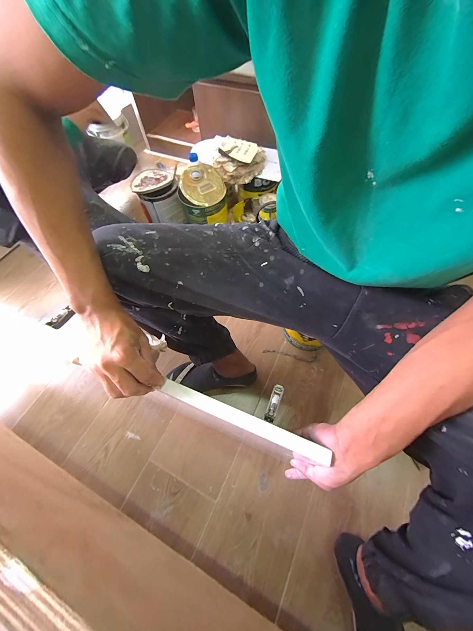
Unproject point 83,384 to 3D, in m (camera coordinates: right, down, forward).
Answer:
(-0.456, 0.205, 0.691)

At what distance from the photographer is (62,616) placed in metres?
0.205

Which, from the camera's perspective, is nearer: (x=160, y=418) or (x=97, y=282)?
(x=97, y=282)

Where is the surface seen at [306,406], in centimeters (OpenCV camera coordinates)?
(19.5, 25.3, 64.9)

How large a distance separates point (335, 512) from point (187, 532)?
13.42 inches

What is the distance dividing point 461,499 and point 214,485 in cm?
47.7

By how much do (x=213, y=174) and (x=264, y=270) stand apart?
0.590 metres

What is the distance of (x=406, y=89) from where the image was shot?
151 mm

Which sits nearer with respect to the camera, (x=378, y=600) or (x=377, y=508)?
(x=378, y=600)

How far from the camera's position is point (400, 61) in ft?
0.465

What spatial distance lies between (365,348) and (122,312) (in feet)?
1.142

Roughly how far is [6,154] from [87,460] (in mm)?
664

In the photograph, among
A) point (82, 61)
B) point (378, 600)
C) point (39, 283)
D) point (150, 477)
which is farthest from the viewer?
point (39, 283)

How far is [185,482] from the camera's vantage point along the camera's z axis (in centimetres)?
57.6

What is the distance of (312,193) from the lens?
223 mm

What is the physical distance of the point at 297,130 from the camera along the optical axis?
0.604 ft

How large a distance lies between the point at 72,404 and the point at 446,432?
0.824 metres

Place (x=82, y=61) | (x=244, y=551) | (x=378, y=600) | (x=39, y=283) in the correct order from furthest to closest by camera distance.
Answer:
(x=39, y=283) → (x=244, y=551) → (x=378, y=600) → (x=82, y=61)

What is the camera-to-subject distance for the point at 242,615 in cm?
32.3

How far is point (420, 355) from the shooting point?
0.272 meters

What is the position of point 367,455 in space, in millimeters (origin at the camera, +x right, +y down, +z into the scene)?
(160, 172, 285)

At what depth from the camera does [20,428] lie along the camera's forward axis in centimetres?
62.7

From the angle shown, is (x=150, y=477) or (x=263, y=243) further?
(x=150, y=477)
